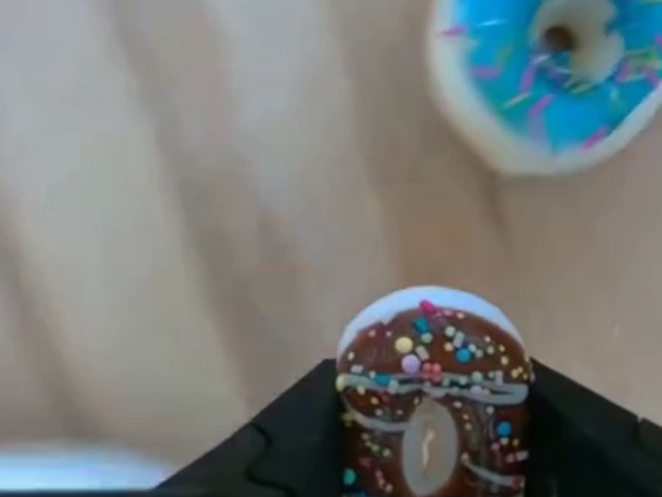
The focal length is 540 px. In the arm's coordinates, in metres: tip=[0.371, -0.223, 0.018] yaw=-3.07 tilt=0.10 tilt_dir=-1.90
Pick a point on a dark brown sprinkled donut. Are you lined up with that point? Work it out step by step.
Dark brown sprinkled donut: at (428, 419)
Where the gripper would land: (420, 367)
Gap right in the picture ≈ -0.002 m
Gap up in the picture ≈ 0.004 m
Picture right, in the arm's axes = (cos(yaw), sin(yaw)) = (cos(-3.07), sin(-3.07)) = (-0.997, -0.072)
Picture up, in the arm's axes = (-sin(yaw), cos(yaw)) = (0.072, -0.997)
Move = gap right × picture right + gap up × picture up = -0.002 × (-0.997, -0.072) + 0.004 × (0.072, -0.997) = (0.002, -0.004) m
Target = tip + move = (0.371, -0.223) + (0.002, -0.004) = (0.373, -0.227) m
Length of the move = √(0.002² + (-0.004)²) = 0.004 m
Lined up (within 0.02 m)? 0.004 < 0.02, so yes
